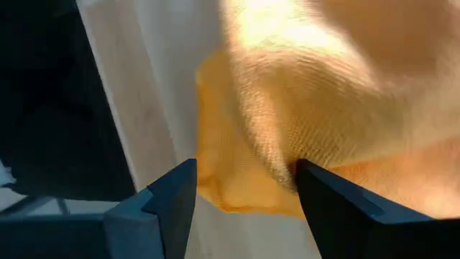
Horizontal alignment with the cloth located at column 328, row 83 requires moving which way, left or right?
Right
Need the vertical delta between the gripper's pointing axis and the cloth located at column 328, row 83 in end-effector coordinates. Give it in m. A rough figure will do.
Up by 0.04 m
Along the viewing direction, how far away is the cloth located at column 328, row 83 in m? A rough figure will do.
0.10 m
